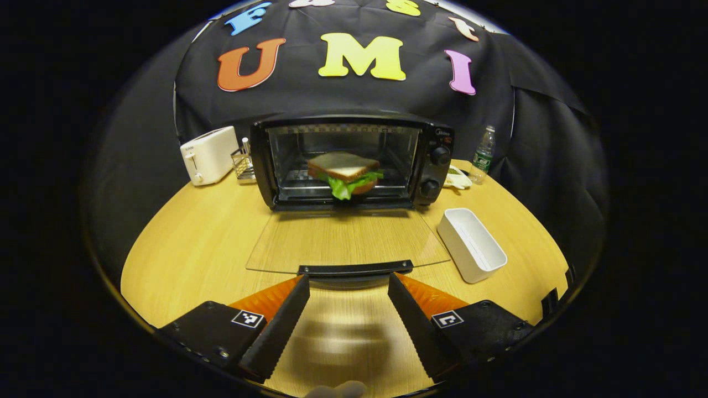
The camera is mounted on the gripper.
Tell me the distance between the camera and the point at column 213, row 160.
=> 35.7 cm
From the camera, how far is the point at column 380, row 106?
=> 52.8 cm
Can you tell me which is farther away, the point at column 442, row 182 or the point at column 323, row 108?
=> the point at column 323, row 108
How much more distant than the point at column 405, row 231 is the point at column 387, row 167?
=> 9.7 cm
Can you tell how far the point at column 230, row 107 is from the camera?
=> 44.6 cm
